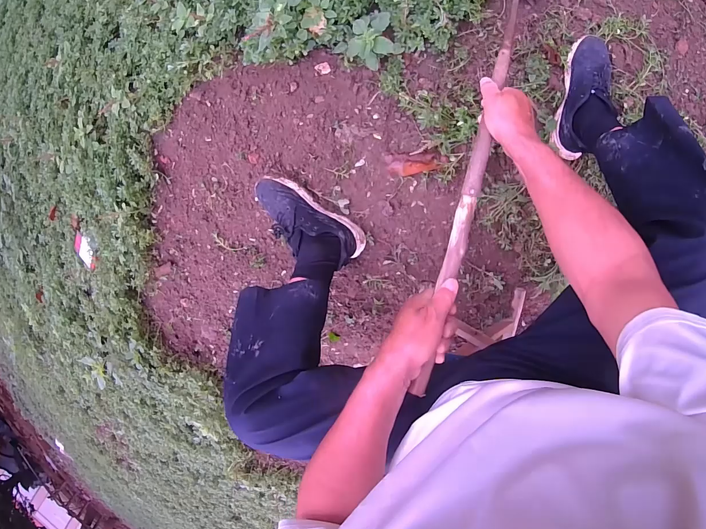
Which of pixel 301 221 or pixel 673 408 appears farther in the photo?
pixel 301 221

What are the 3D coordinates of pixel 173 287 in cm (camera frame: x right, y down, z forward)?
(-58.6, 7.2, 103.5)

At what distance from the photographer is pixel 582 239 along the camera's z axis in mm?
296

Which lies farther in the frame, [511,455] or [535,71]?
[535,71]

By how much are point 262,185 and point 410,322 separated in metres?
0.483

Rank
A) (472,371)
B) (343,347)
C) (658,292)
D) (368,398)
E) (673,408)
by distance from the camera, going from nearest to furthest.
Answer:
(673,408) → (658,292) → (368,398) → (472,371) → (343,347)

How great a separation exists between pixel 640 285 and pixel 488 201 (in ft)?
1.575

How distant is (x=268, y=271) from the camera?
875 millimetres

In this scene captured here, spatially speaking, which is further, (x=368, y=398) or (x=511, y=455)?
(x=368, y=398)

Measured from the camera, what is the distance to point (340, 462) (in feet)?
1.119

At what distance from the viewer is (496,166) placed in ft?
2.160

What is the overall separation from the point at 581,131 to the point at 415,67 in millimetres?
348

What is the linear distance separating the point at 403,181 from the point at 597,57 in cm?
49.2

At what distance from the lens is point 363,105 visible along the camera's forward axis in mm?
680

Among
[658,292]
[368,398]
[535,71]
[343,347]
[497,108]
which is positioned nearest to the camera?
[658,292]

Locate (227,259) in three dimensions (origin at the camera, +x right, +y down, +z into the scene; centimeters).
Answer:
(-33.3, -1.3, 89.3)

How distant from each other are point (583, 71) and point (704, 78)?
400 mm

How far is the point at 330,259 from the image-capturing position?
68.5cm

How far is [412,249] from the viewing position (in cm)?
77.6

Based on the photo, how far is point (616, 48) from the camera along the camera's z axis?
18.71 inches

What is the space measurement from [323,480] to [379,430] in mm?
86

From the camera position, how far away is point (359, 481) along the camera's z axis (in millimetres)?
338

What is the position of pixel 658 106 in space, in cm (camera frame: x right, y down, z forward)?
(42.5, -23.4, 32.2)
